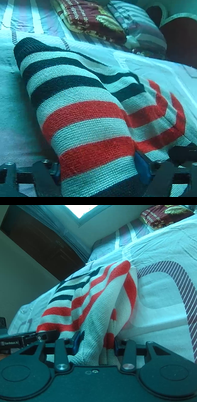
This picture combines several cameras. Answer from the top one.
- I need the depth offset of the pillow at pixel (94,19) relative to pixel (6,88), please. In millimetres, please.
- 957 mm
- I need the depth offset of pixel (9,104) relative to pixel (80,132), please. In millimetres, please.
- 47 mm
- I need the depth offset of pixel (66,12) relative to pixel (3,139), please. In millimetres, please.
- 950 mm
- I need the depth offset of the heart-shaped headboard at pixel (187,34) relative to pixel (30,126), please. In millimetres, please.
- 1323 mm
